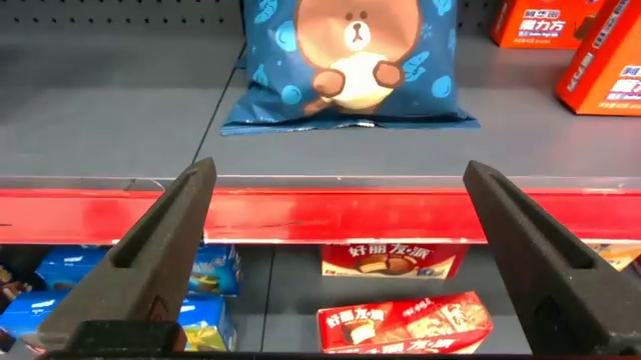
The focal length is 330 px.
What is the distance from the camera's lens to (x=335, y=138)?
0.27 metres

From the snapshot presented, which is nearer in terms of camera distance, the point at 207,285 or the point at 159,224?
the point at 159,224

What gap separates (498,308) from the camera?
22.32 inches

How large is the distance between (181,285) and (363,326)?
1.345 feet

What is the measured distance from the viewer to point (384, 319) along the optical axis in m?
0.45

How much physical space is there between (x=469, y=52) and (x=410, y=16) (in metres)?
0.23

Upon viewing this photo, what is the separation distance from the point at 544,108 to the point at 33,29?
2.150 ft

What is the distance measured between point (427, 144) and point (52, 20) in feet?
1.77

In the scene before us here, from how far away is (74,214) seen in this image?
0.23 metres

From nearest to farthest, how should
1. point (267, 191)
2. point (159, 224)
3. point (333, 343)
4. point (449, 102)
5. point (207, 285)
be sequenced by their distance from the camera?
point (159, 224) < point (267, 191) < point (449, 102) < point (333, 343) < point (207, 285)

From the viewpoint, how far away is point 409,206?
0.22 metres

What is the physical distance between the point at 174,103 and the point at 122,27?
243mm

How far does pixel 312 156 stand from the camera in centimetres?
24.7

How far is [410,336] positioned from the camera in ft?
1.44

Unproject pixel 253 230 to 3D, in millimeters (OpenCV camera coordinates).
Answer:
(-47, 37, 232)

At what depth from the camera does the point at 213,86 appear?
33.2cm

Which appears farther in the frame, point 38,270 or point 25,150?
point 38,270

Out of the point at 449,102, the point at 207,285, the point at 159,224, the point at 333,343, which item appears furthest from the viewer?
the point at 207,285

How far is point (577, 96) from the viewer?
28.5 cm

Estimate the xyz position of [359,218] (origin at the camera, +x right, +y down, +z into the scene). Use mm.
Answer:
(27, 28, 227)

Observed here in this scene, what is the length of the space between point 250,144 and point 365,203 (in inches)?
4.04

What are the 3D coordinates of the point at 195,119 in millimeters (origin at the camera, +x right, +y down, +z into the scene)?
(-109, -53, 287)
